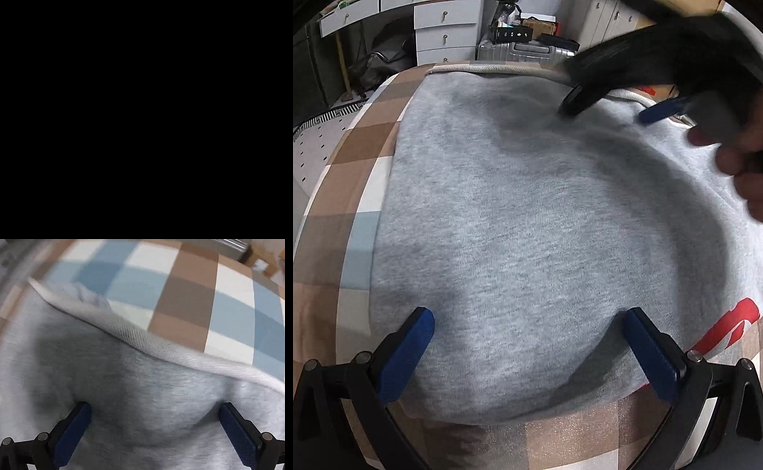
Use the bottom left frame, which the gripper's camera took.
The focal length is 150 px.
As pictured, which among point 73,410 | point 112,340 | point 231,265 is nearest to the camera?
point 73,410

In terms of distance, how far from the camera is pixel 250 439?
0.059 m

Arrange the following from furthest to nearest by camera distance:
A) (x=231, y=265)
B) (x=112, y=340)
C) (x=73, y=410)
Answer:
1. (x=231, y=265)
2. (x=112, y=340)
3. (x=73, y=410)

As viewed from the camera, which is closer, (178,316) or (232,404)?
(232,404)

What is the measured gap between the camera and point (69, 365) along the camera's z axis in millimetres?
121

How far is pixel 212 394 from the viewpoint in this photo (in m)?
0.110

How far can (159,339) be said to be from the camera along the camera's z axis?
0.406ft

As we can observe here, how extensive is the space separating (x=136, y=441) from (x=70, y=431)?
0.167ft

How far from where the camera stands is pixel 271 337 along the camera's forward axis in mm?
132

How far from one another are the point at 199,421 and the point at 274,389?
8.8 centimetres

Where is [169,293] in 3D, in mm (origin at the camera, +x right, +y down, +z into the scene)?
(27, -62, 145)

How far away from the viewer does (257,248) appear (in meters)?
0.577

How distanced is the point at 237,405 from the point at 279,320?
0.141 metres

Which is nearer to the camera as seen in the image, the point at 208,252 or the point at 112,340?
the point at 112,340

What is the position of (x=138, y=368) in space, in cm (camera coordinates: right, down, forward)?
(-0.3, 1.1, 11.9)

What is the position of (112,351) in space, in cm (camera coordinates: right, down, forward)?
(-2.5, -0.3, 12.4)

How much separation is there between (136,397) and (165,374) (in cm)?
2.9

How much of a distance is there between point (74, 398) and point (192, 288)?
0.513ft

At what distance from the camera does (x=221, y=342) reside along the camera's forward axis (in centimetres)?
12.9

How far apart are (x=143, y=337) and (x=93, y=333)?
0.143 ft

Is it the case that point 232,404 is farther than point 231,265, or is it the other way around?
point 231,265

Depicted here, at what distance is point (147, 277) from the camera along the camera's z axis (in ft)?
0.496

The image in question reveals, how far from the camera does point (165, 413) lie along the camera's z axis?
0.359 ft
